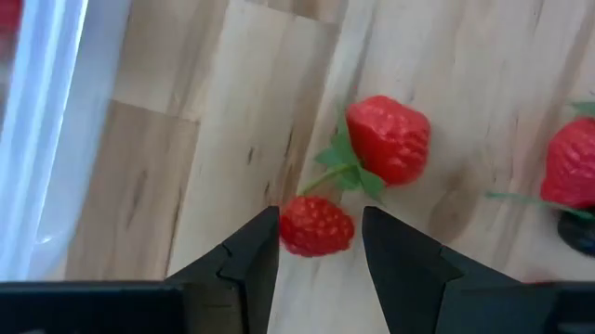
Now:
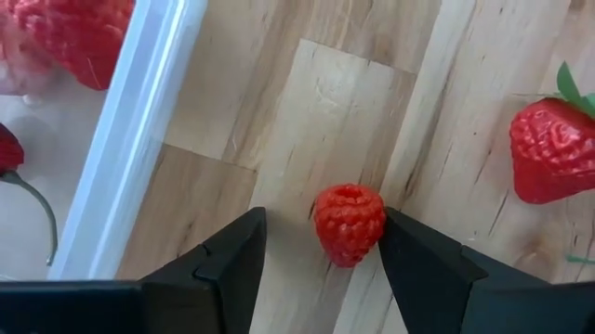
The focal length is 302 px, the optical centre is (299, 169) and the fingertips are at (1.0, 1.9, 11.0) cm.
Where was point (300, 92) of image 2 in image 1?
[233, 47]
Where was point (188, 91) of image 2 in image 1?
[130, 51]
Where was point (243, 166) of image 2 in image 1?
[186, 119]
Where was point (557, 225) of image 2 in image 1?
[476, 164]
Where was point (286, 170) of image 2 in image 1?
[224, 121]
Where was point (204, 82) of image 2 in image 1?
[145, 42]
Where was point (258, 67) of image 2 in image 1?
[193, 23]
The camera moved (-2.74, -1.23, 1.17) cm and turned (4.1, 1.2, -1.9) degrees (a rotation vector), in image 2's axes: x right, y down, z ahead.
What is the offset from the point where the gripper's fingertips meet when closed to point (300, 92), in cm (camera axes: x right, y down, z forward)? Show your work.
Same point in image 1: (233, 47)
Lens distortion: small
Corrected for the turn = (233, 47) rotated by (-4.1, -1.2, 1.9) degrees = (232, 69)
Parallax in x = 232 - 300 = -68 px
Pixels from centre = 232 - 299 = -67 px
Depth = (focal length * move right - pixels from centre * move ahead) / parallax = (302 * (-2.74) - (-67) * 1.17) / (-68) = (-827.48 - (-78.39)) / (-68) = -749.09 / (-68) = 11.0 cm
Right of the camera = (x - centre x) * depth / focal length = (300 - 299) * 11.0 / 302 = 0.0 cm
Down from the camera = (y - centre y) * depth / focal length = (92 - 169) * 11.0 / 302 = -2.8 cm
Offset = (right, down, depth) - fingertips = (0.0, -2.8, 11.0) - (1.0, 1.9, 11.0) = (-1.0, -4.7, 0.0) cm
Between the fingers? no
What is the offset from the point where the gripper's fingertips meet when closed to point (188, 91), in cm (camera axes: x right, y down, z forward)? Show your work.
Same point in image 1: (130, 51)
Lens distortion: small
Corrected for the turn = (130, 51) rotated by (-4.1, -1.2, 1.9) degrees = (130, 69)
Parallax in x = 130 - 188 = -58 px
Pixels from centre = 130 - 299 = -169 px
Depth = (focal length * move right - pixels from centre * move ahead) / parallax = (302 * (-2.74) - (-169) * 1.17) / (-58) = (-827.48 - (-197.73)) / (-58) = -629.75 / (-58) = 10.9 cm
Right of the camera = (x - centre x) * depth / focal length = (188 - 299) * 10.9 / 302 = -4.0 cm
Down from the camera = (y - centre y) * depth / focal length = (91 - 169) * 10.9 / 302 = -2.8 cm
Offset = (right, down, depth) - fingertips = (-4.0, -2.8, 10.9) - (1.0, 1.9, 11.0) = (-5.0, -4.7, -0.1) cm
Between the fingers? no
